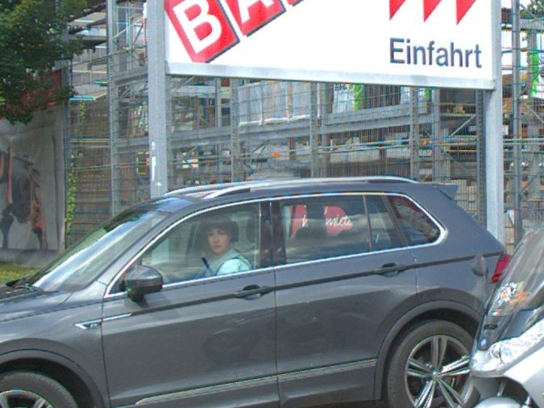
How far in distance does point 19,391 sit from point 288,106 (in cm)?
1302

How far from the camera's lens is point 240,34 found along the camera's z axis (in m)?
12.8

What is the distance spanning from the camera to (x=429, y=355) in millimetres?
8456

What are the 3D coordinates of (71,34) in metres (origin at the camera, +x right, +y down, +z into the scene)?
(-4.50, -3.63, 29.85)

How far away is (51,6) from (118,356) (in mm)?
19727

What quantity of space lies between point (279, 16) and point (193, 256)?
438 cm

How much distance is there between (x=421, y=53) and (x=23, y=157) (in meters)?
17.6

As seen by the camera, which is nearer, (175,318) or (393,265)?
(175,318)

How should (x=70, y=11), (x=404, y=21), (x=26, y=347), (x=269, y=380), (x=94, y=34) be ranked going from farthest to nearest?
(x=94, y=34), (x=70, y=11), (x=404, y=21), (x=269, y=380), (x=26, y=347)

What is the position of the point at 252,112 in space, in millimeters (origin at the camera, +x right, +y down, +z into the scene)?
(-302, -1426, 21397)

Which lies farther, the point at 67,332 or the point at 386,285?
the point at 386,285

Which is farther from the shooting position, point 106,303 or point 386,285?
point 386,285

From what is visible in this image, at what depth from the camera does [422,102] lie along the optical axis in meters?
16.6

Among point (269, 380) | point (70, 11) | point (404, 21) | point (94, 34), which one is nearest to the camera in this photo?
point (269, 380)

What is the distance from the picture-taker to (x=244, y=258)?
8365mm

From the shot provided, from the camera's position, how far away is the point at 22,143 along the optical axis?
2995 centimetres

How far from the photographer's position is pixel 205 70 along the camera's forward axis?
41.5 feet

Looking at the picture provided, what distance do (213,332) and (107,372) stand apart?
661mm

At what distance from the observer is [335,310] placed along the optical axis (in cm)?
817

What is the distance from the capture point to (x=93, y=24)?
1176 inches

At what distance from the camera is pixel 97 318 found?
25.1 ft

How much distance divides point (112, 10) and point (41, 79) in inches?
105

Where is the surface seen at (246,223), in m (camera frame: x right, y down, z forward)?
(-0.16, 0.12, 8.39)
